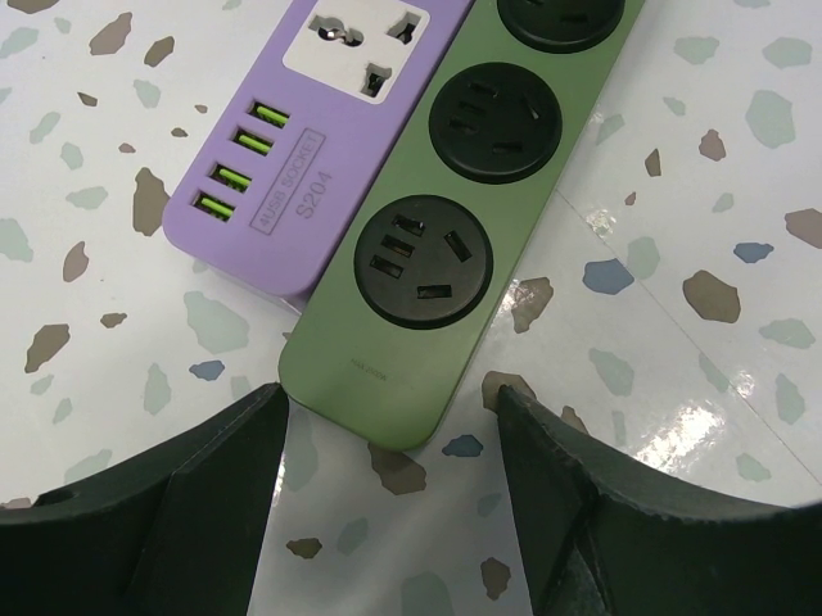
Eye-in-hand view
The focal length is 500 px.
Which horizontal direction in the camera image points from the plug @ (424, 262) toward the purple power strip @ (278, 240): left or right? left
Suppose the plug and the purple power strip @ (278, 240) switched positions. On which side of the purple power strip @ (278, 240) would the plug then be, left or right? left
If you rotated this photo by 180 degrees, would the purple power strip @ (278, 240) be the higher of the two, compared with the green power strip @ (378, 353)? no
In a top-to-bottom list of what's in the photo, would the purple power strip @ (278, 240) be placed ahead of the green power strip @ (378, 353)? yes
